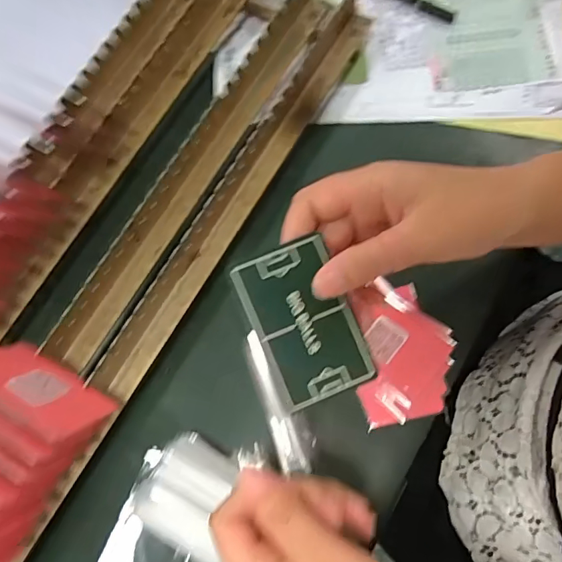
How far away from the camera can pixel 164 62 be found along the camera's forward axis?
1.313 ft

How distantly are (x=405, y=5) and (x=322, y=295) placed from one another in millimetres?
331

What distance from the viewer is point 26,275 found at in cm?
36.9

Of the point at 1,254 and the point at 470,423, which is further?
the point at 470,423

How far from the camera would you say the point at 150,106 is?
1.309 ft

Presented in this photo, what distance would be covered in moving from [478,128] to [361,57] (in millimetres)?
118

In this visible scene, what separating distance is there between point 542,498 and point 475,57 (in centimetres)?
36.7

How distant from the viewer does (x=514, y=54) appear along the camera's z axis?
41.1cm

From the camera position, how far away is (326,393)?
237mm

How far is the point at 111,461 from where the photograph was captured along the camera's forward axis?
0.330 m

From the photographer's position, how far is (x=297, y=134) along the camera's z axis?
388 millimetres

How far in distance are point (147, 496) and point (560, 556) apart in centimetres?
30.9

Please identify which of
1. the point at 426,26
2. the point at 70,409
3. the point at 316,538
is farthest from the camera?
the point at 426,26

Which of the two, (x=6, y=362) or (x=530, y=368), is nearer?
(x=6, y=362)

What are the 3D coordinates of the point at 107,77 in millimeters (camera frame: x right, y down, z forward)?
(-141, -164, 406)

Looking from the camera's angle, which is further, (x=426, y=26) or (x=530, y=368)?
(x=426, y=26)

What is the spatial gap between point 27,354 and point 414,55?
0.392 meters

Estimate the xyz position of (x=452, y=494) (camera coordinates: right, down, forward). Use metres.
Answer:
(0.153, 0.191, 0.390)

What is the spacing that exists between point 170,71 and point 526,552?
491 mm

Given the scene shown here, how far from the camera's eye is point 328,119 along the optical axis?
408 millimetres

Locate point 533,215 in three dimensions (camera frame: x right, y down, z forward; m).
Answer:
(0.140, -0.035, 0.254)

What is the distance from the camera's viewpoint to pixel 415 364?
33.3cm

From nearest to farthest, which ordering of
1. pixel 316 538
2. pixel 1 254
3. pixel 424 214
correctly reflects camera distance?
pixel 316 538, pixel 424 214, pixel 1 254
